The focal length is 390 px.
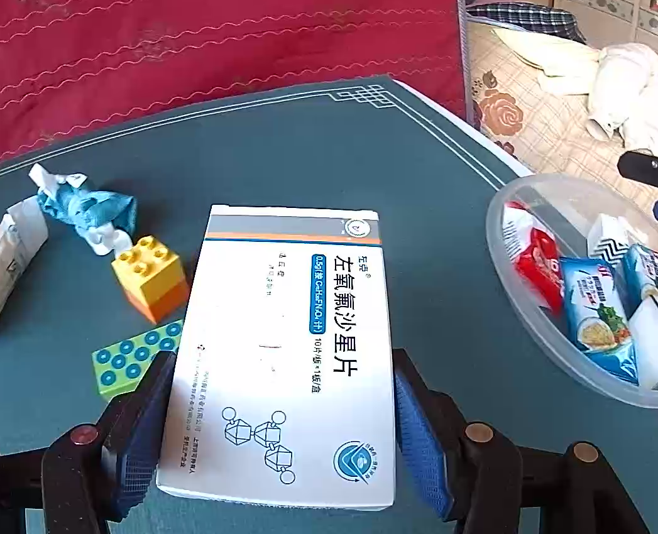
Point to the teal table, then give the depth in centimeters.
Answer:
(295, 141), 38.1 centimeters

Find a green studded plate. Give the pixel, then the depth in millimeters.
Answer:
(131,364), 188 millimeters

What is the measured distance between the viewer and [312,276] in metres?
0.122

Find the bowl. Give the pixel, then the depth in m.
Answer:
[502, 267], 0.224 m

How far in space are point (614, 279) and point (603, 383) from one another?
0.093 m

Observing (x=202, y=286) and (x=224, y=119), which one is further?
(x=224, y=119)

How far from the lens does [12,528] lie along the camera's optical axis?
4.6cm

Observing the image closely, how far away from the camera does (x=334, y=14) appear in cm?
55.6

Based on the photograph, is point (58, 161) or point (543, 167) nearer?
point (58, 161)

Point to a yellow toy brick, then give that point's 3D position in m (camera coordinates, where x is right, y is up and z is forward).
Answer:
(150,273), at (-0.101, -0.004, 0.205)

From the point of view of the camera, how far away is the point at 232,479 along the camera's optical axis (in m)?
0.085

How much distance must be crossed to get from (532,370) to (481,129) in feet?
2.681

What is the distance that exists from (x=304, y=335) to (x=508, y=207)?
0.203 m

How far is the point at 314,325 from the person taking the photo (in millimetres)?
112

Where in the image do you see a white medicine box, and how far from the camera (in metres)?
[288,348], 0.107 metres

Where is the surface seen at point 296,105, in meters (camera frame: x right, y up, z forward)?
(-0.036, 0.196, 0.442)

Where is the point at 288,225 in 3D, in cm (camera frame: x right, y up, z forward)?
(-1.4, 1.4, 13.3)

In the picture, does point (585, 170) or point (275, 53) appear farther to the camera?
point (585, 170)

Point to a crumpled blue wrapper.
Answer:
(87, 210)

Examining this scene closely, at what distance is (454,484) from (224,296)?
83mm

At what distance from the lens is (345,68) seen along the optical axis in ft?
2.013

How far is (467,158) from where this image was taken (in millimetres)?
377

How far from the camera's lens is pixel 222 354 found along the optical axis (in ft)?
0.344
